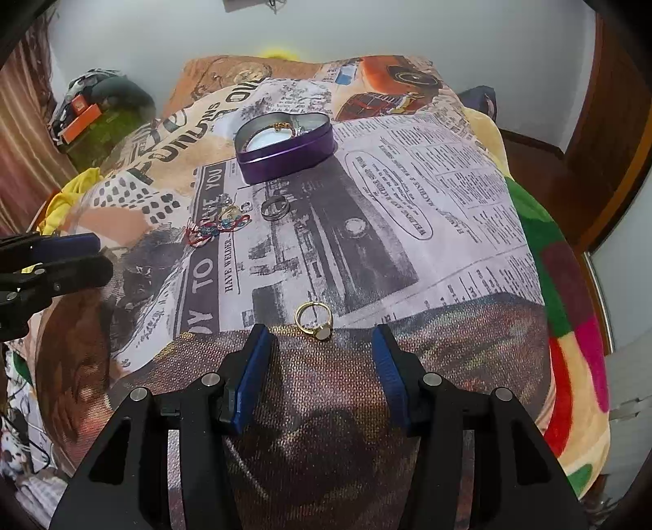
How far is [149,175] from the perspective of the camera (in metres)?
0.214

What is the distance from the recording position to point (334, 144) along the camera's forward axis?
0.771ft

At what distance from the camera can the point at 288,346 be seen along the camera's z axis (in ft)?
0.375

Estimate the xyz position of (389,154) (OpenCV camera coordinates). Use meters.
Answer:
(0.067, -0.108, 0.211)

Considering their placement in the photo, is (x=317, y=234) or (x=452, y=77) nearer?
(x=317, y=234)

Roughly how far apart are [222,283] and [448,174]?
7.91 inches

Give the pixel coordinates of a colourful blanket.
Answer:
(571, 326)

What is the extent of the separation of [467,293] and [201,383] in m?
0.130

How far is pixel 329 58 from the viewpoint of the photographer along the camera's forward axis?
3.242 ft

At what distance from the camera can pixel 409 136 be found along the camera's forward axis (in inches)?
8.96

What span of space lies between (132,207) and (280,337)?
0.185 meters

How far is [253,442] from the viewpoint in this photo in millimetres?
84

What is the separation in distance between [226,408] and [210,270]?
102 mm

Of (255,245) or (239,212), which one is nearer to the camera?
(255,245)

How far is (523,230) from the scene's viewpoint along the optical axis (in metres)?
0.154

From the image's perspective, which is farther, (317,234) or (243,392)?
(317,234)

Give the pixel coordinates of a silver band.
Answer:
(275, 208)

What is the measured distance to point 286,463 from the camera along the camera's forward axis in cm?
7.9

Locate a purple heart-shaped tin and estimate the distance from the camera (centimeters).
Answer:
(291, 157), 20.4 centimeters

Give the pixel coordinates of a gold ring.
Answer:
[314, 320]

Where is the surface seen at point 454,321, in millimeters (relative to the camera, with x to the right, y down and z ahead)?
(68, 26, 111)
